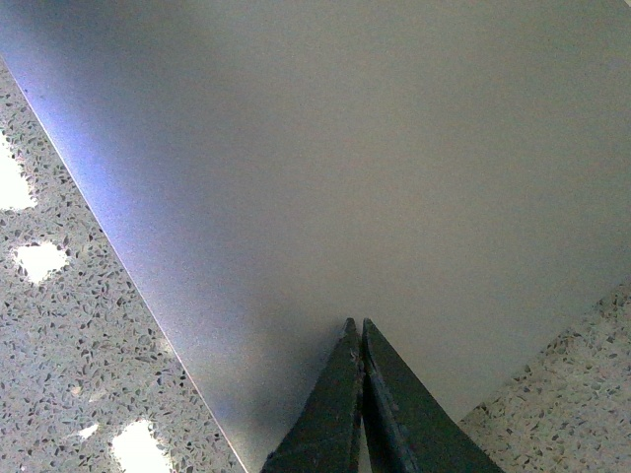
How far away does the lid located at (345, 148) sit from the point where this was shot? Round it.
13 centimeters
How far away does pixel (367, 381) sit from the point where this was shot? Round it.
9 centimeters
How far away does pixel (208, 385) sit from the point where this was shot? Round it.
13 centimeters
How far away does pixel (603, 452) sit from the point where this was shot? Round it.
15 centimeters
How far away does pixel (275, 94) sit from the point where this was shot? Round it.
13 centimeters
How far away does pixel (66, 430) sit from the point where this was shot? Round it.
15 centimeters
